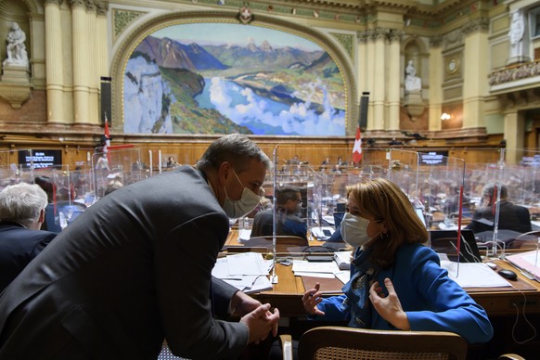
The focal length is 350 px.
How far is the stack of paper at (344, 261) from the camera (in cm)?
295.5
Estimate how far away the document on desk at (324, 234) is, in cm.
441.4
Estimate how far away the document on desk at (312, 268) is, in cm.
284.4
